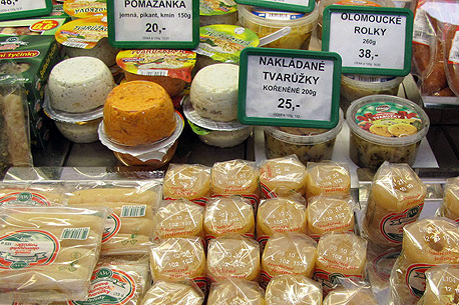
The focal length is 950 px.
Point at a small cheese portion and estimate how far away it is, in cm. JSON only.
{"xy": [79, 84], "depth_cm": 122.3}
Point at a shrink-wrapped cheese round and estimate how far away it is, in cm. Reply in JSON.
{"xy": [393, 203], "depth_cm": 99.5}
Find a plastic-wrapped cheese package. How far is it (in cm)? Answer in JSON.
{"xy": [40, 253], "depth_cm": 98.3}
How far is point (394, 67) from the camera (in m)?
1.220
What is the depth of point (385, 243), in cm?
103.7
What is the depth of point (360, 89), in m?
1.252
